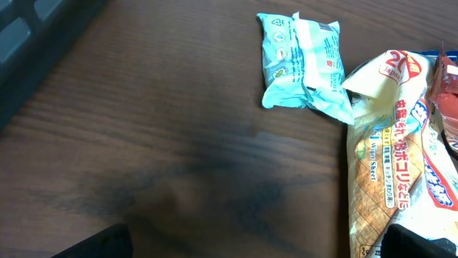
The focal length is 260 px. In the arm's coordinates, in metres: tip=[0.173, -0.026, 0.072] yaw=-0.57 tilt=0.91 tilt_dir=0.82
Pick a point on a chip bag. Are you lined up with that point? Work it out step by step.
Chip bag: pixel (406, 162)
Where the gripper would land if it went straight down: (221, 250)
Error right in the picture ≈ 0.112 m
Error up in the picture ≈ 0.054 m
Picture right, in the arm's axes = (cos(yaw), sin(yaw)) = (cos(-0.57), sin(-0.57)) = (0.842, -0.540)
Picture up, in the arm's axes = (-sin(yaw), cos(yaw)) = (0.540, 0.842)
Move = error right × picture right + error up × picture up = 0.112 × (0.842, -0.540) + 0.054 × (0.540, 0.842) = (0.123, -0.015) m
Target = tip + move = (0.173, -0.026) + (0.123, -0.015) = (0.296, -0.041) m
Distance to move = √(0.123² + (-0.015)²) = 0.124 m
Lined up (within 0.02 m)? 0.124 ≥ 0.02, so no
